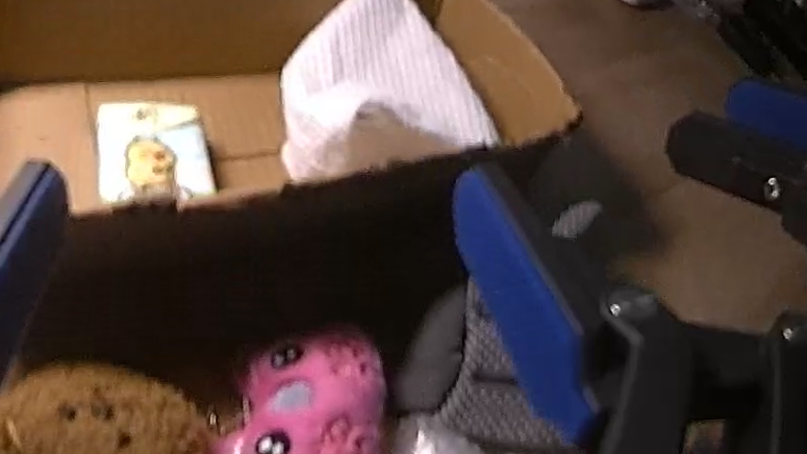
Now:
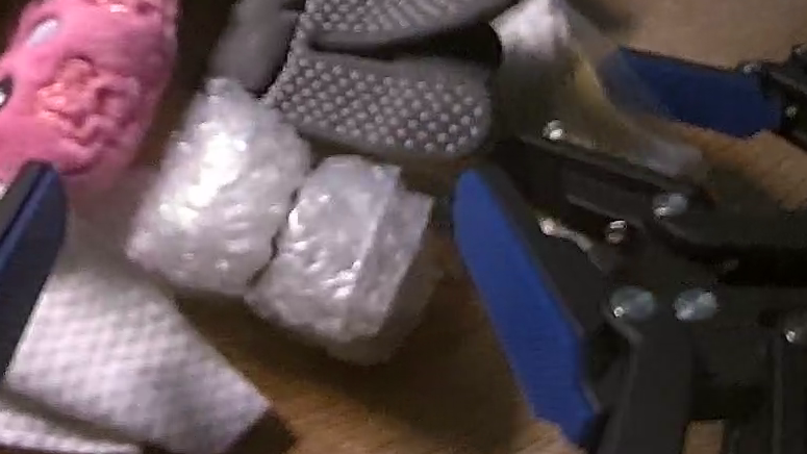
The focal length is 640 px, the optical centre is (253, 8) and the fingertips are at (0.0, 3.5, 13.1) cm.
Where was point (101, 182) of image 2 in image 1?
out of view
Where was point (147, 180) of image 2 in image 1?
out of view
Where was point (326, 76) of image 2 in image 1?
[487, 399]
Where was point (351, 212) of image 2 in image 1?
out of view
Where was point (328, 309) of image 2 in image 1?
out of view
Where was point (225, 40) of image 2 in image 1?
[407, 374]
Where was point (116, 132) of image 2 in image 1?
out of view
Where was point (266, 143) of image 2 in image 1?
out of view
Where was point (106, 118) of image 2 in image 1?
out of view
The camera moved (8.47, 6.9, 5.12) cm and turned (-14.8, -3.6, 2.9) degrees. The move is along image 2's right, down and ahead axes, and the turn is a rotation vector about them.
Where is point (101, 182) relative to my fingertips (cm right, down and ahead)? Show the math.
Match in image 1: out of view, so can't triangulate
Depth by eye ≈ 13.6 cm
Right of the camera ≈ -3.4 cm
Down from the camera ≈ 3.9 cm
Offset = (right, down, depth) − fingertips = (-3.4, 3.9, 13.6) − (0.0, 3.5, 13.1) = (-3.4, 0.4, 0.5) cm
Between the fingers? maybe
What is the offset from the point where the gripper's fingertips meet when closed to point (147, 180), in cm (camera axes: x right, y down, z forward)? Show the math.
Match in image 1: out of view, so can't triangulate
Depth by eye ≈ 14.2 cm
Right of the camera ≈ -2.5 cm
Down from the camera ≈ 4.0 cm
Offset = (right, down, depth) − fingertips = (-2.5, 4.0, 14.2) − (0.0, 3.5, 13.1) = (-2.5, 0.5, 1.1) cm
Between the fingers? maybe
